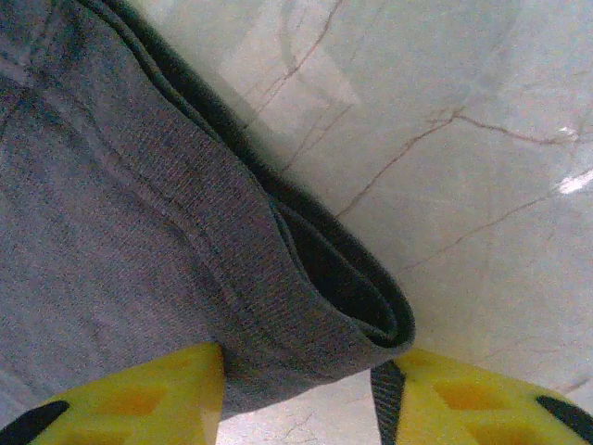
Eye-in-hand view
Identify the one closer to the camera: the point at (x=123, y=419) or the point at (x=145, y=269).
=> The point at (x=123, y=419).
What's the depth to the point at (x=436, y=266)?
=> About 76 millimetres.
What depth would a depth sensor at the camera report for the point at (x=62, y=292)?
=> About 107 millimetres.
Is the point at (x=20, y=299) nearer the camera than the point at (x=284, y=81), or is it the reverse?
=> The point at (x=284, y=81).
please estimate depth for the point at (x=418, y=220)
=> About 72 millimetres.
